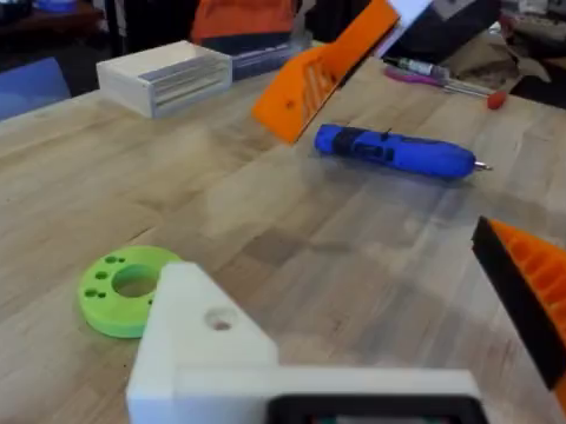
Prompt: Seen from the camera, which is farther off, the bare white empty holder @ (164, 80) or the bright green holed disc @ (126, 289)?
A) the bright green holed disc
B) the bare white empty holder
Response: B

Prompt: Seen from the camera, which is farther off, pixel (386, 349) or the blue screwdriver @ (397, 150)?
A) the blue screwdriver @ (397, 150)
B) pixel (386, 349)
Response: A

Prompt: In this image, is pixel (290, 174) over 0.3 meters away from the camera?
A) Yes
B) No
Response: A

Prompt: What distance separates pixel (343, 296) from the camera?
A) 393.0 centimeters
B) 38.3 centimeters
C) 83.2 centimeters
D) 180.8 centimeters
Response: B

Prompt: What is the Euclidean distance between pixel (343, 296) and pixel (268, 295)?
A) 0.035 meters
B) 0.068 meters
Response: B

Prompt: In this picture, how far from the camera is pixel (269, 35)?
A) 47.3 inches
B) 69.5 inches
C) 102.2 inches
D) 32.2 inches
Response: D

